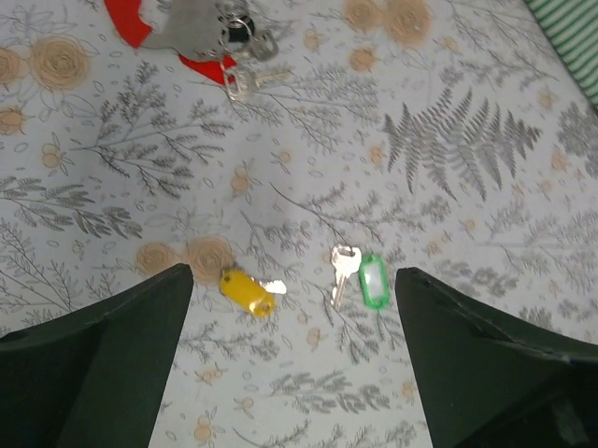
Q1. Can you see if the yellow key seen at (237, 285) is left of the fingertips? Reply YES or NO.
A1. YES.

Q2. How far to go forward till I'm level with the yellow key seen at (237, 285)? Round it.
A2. That'd be 7 cm.

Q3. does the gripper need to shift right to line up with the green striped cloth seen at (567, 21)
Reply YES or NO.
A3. YES.

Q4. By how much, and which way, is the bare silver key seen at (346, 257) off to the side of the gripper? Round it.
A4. It comes to 4 cm to the right.

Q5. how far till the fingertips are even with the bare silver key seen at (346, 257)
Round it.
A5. Looks like 10 cm.

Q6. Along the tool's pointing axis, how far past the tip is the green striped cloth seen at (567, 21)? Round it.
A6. 28 cm.

